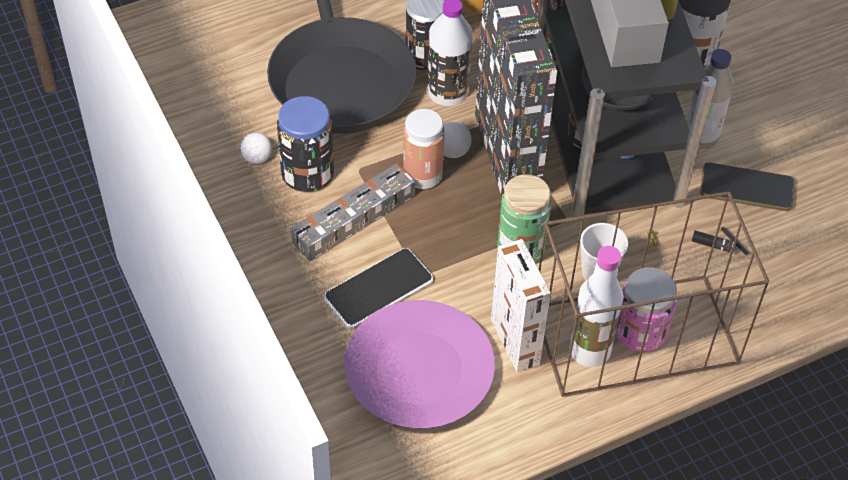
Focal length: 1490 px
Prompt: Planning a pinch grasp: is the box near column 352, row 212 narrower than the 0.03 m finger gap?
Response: no

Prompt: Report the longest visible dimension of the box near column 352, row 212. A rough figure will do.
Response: 0.2 m

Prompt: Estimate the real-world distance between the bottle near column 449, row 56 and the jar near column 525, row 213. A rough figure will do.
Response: 0.3 m

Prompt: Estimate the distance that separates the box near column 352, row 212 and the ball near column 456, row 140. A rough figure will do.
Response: 0.2 m

